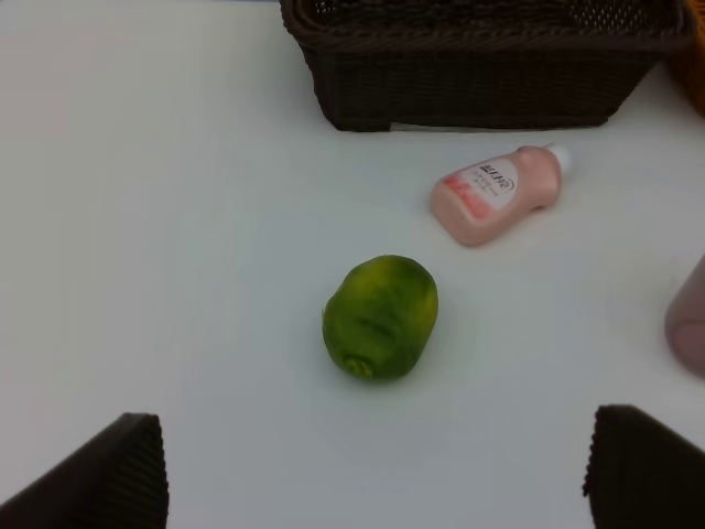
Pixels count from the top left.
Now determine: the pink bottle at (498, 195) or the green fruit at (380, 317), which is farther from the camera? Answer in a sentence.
Comparing how far the pink bottle at (498, 195) and the green fruit at (380, 317) are from the camera, the farther is the pink bottle.
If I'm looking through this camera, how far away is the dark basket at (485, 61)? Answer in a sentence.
From where the picture was taken, the dark basket at (485, 61) is about 44.5 cm away.
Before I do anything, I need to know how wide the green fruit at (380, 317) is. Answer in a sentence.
The physical width of the green fruit at (380, 317) comes out to 5.8 cm.
